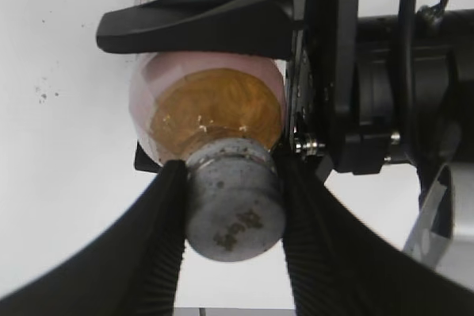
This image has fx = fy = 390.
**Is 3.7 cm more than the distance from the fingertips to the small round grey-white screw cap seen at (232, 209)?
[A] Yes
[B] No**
[A]

